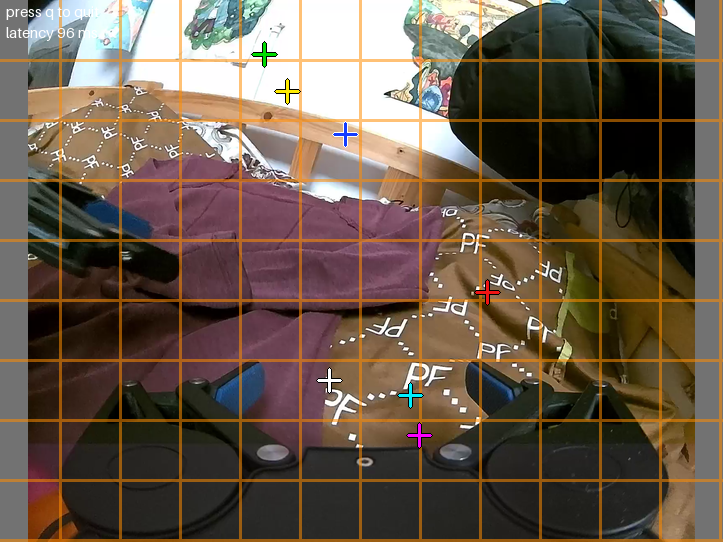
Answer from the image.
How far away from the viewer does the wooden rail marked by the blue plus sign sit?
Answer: 55.4 centimeters.
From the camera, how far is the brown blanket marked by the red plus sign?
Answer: 30.3 centimeters.
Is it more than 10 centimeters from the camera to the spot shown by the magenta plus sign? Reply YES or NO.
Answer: YES.
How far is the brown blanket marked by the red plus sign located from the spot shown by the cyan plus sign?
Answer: 14.7 centimeters.
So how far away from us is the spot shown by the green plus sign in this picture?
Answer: 55.2 centimeters.
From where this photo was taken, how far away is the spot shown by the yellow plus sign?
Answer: 58.8 centimeters.
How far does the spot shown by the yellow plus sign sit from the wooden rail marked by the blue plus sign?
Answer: 20.2 centimeters.
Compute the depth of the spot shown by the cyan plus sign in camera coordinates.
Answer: 21.5 centimeters.
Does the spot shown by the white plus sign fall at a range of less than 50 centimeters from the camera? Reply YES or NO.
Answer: YES.
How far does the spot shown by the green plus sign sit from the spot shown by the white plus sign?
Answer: 72.9 centimeters.
